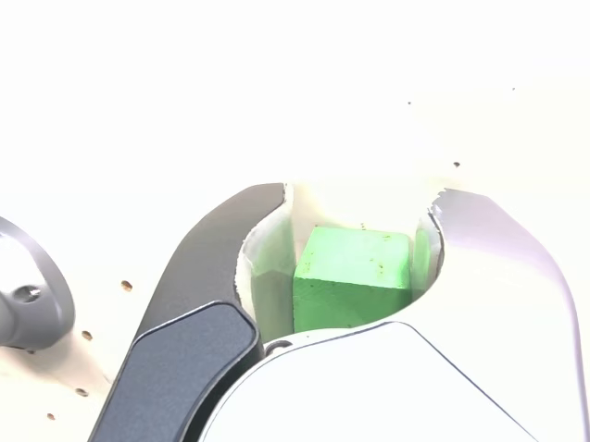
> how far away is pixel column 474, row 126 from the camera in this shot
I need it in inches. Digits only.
5.1
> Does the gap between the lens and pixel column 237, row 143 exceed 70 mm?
yes
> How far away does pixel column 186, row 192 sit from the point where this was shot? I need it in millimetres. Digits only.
177
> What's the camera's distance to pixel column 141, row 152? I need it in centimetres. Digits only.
17.5
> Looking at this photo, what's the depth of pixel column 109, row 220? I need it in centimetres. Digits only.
19.9
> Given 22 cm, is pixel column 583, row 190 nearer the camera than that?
yes
